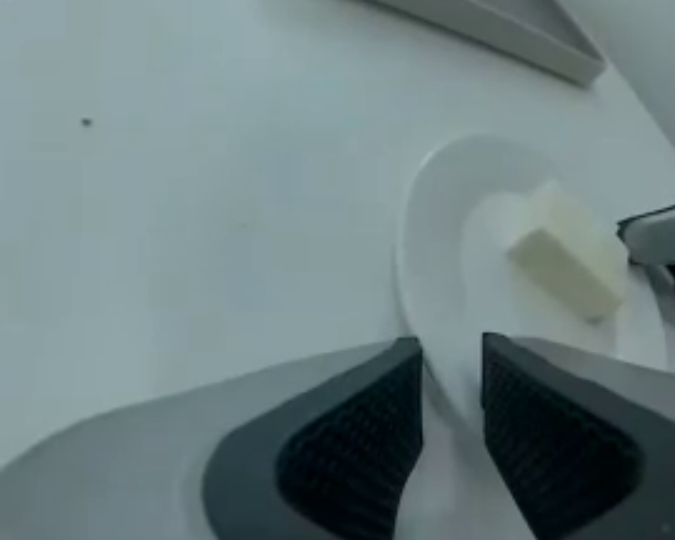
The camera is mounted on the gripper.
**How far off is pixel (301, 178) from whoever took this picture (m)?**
0.139 meters.

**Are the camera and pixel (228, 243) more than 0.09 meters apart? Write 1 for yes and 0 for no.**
1

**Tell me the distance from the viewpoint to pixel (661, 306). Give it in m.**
0.185 meters.

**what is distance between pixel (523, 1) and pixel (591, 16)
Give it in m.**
0.378 meters.

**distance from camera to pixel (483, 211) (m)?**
0.158 meters.

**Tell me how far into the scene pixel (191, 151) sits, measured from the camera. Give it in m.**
0.128 meters.

